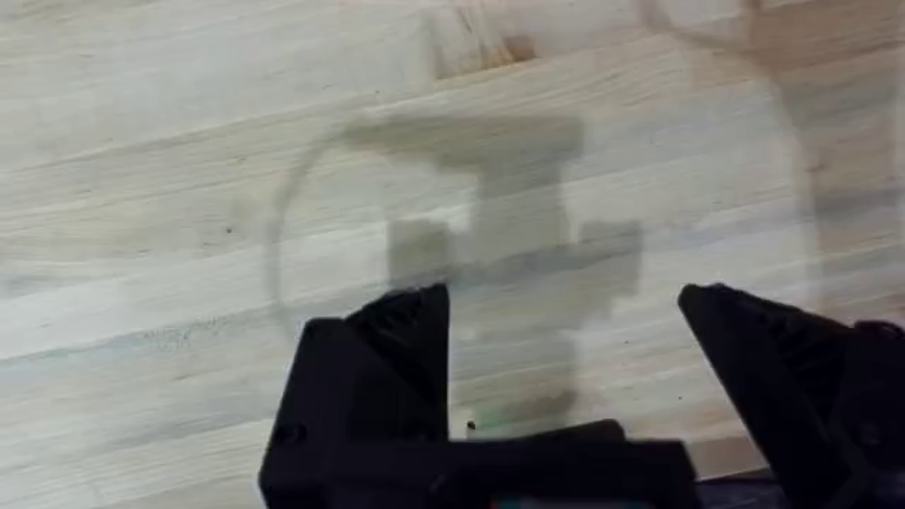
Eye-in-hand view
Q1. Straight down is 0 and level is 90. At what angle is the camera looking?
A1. roughly 9°

